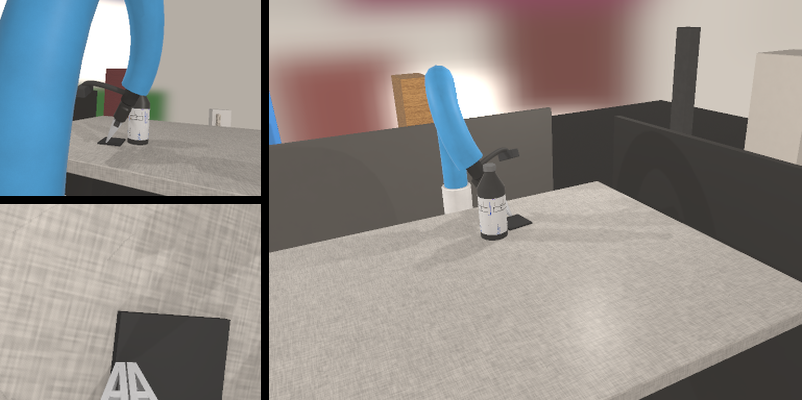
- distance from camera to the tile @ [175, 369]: 17 centimeters
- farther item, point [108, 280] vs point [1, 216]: point [108, 280]
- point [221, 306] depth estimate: 18 centimeters
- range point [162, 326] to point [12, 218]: 9 centimeters
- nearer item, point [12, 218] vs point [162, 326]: point [12, 218]
